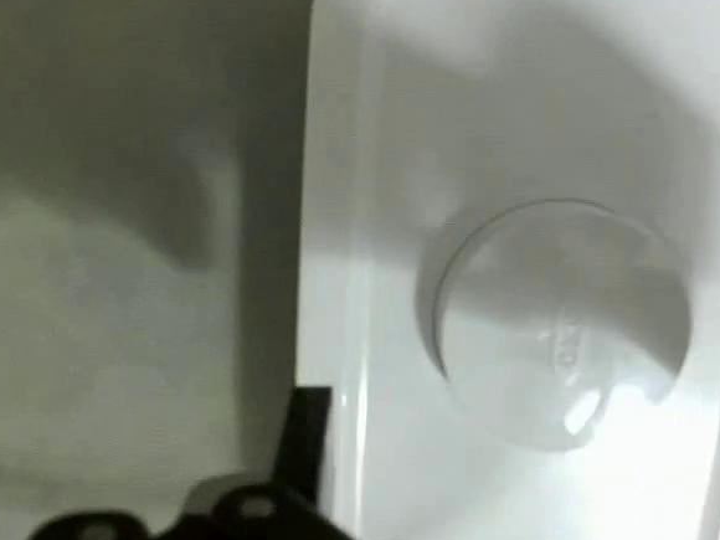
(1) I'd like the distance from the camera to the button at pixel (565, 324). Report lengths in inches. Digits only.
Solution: 7.5
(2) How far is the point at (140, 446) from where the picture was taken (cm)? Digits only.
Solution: 22.7
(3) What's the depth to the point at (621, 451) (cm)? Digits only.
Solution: 20.9
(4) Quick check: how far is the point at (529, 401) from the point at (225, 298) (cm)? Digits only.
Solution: 7.5
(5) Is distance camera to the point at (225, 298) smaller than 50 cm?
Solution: Yes
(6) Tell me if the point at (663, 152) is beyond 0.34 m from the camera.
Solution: No
